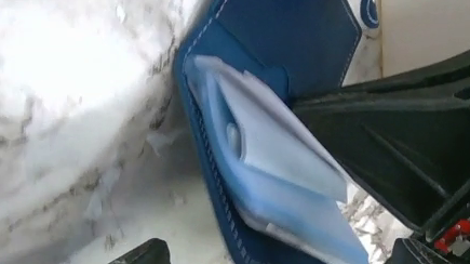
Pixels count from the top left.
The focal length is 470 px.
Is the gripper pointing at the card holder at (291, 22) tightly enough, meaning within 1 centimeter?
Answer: Nope
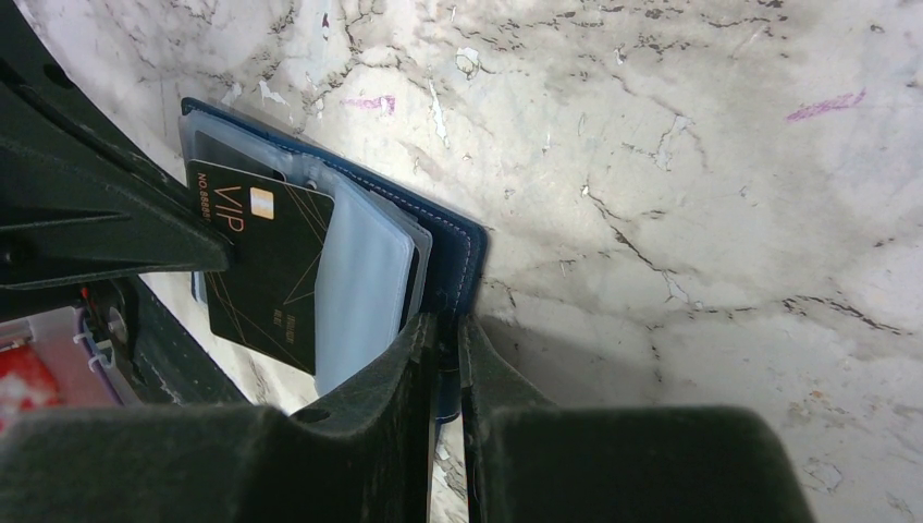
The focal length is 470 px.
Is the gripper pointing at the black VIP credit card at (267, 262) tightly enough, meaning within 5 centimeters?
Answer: Nope
